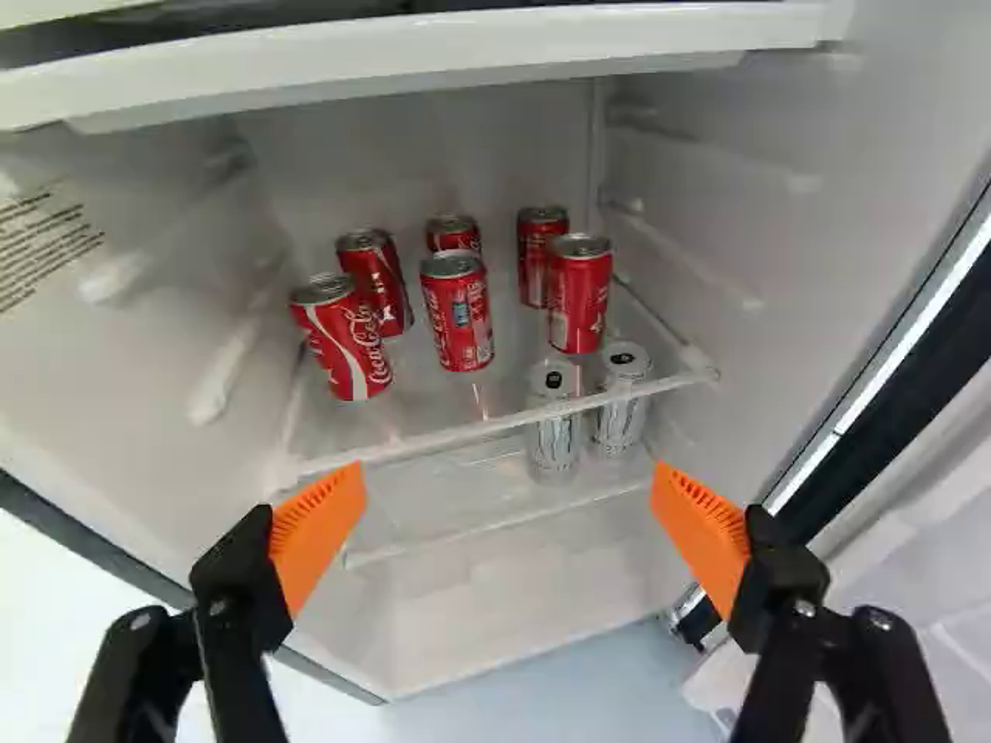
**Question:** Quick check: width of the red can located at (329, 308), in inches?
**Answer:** 2.2 inches.

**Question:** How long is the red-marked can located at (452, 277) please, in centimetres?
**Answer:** 10.9 centimetres.

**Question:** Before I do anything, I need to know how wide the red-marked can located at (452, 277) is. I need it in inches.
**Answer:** 2.1 inches.

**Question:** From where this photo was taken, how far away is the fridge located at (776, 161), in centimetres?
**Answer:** 24.0 centimetres.

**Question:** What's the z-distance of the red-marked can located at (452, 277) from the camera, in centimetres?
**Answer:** 29.8 centimetres.

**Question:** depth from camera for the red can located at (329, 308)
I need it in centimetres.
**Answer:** 27.7 centimetres.

